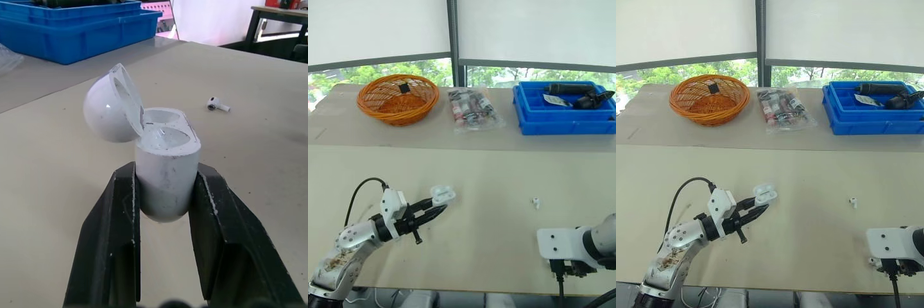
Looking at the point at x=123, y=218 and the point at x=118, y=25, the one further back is the point at x=118, y=25.
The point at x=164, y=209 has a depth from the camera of 7.9 centimeters.
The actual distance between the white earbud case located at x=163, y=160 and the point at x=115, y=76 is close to 2.7 centimeters.
